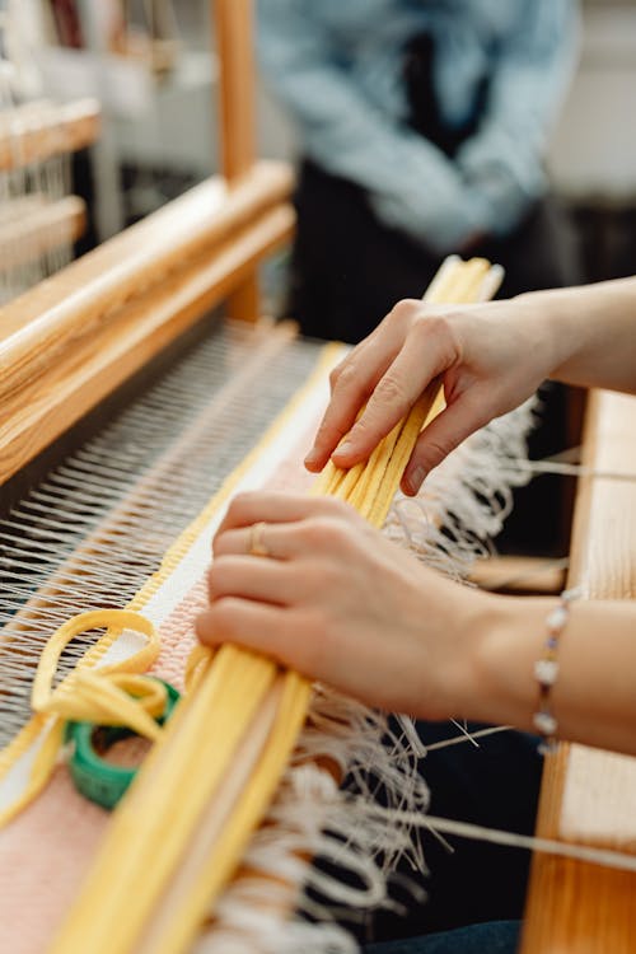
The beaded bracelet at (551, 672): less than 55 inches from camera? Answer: yes
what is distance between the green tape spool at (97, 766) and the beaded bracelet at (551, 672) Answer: 6.8 inches
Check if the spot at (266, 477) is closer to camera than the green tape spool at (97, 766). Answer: no
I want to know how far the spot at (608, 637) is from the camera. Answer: 23.2 inches
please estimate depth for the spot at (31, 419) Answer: 29.8 inches
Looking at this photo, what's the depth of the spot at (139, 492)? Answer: 33.7 inches
